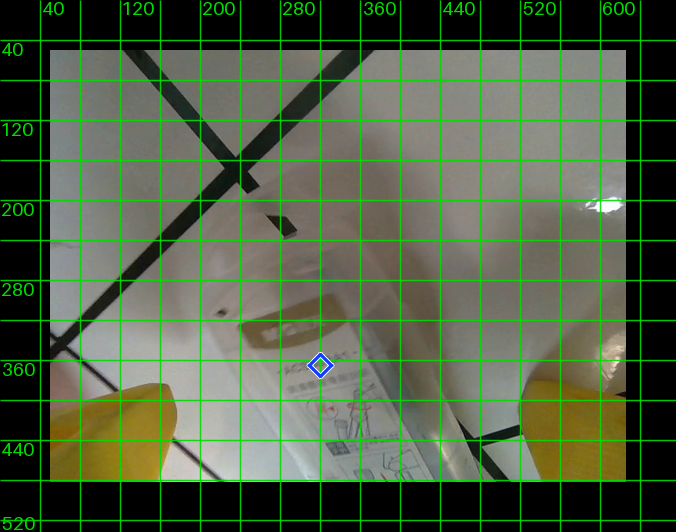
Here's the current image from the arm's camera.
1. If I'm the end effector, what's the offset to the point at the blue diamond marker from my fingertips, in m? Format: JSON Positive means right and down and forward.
{"right_m": -0.006, "down_m": -0.017, "forward_m": -0.006}
